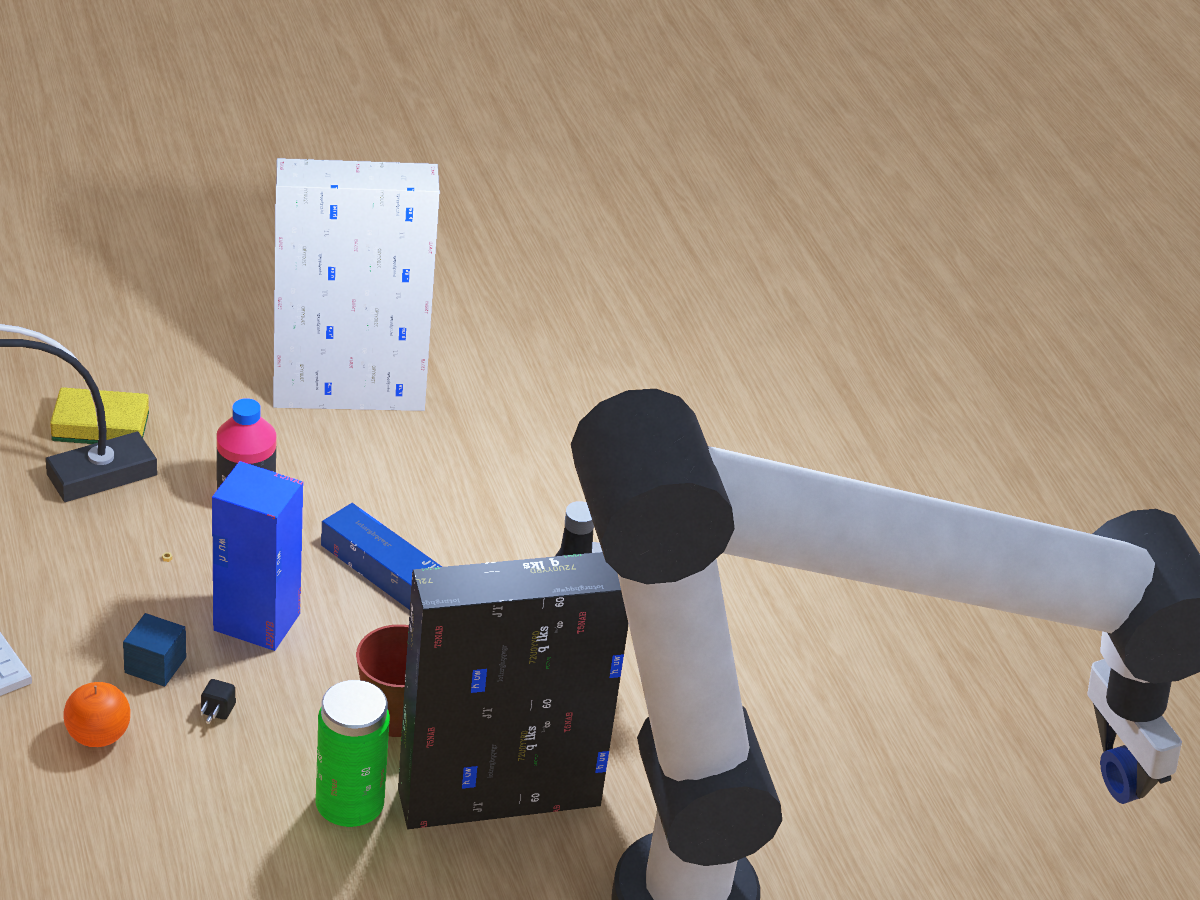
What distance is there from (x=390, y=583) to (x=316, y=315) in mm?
347

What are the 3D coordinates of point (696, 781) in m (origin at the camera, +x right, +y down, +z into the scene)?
(0.084, 0.289, 1.976)

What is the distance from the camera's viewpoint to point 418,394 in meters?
2.665

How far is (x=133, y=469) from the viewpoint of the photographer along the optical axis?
2.520 metres

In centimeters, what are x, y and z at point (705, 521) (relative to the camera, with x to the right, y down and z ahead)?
(8.1, 5.5, 174.5)

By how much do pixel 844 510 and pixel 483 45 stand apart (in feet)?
5.564

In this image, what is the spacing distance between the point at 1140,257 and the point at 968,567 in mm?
1336

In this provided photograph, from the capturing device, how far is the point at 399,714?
225.3cm

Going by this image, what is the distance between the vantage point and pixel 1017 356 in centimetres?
288.7

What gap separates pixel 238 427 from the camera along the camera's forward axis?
245.0cm

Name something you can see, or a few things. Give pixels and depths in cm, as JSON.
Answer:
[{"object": "sponge", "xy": [83, 418], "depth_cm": 256.6}, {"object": "box", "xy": [257, 555], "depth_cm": 227.9}]

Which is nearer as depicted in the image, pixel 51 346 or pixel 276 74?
pixel 51 346

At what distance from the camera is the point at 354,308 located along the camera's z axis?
257.5 cm

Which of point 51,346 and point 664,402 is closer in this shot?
point 664,402

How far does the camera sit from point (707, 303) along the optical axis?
9.537 feet

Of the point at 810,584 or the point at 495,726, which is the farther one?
the point at 810,584

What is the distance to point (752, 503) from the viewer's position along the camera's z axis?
5.849 ft

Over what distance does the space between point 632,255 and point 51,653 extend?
3.287 ft
